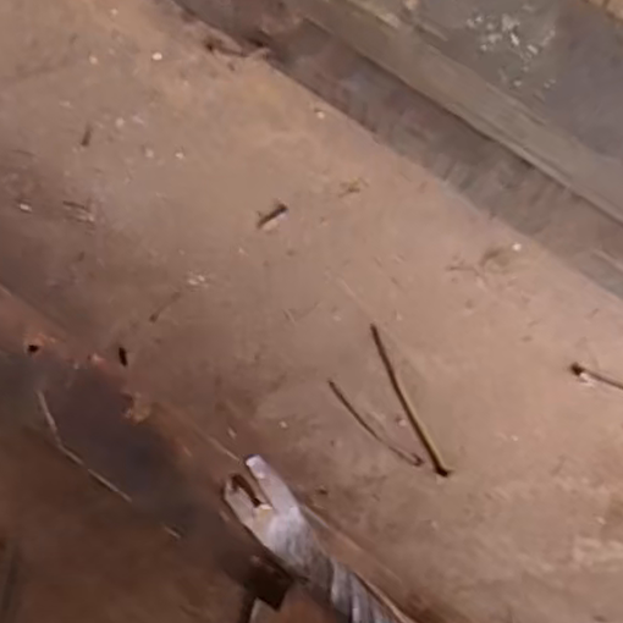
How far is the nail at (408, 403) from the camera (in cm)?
51.7
